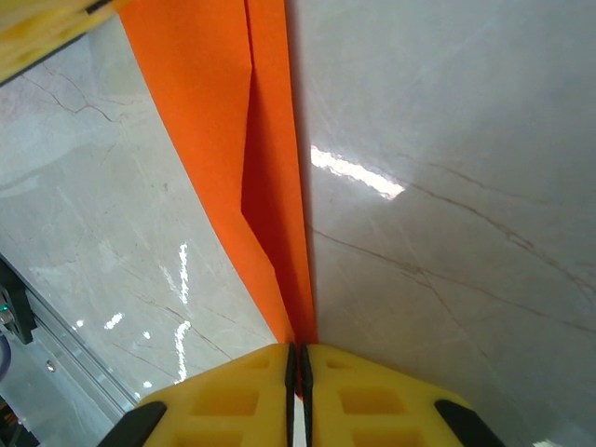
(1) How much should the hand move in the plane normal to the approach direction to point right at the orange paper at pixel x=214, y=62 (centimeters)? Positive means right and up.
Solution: [-1.7, 6.9]
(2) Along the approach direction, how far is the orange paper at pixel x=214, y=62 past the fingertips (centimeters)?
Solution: 0.9
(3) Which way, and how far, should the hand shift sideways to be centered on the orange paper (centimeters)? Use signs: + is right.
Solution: -1.7
